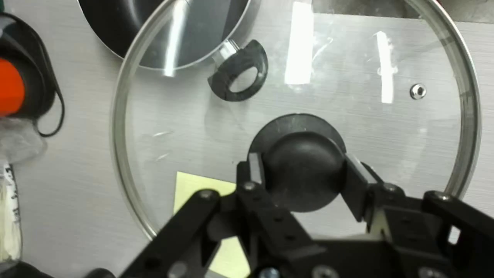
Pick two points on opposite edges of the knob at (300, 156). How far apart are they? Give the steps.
Physical span ≈ 5.8 cm
Edge pixels: (281, 116), (324, 206)
Span in the image = √((324 − 281)² + (206 − 116)²) = 100 px
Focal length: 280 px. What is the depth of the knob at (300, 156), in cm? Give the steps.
Distance from the camera = focal length × physical span ÷ span in the image = 280 × 5.8 ÷ 100 = 16.2 cm
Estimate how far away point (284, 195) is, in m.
0.15
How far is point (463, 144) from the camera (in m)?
0.20
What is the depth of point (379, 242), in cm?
9.6
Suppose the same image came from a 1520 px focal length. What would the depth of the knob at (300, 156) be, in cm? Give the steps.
Distance from the camera = focal length × physical span ÷ span in the image = 1520 × 5.8 ÷ 100 = 88.2 cm
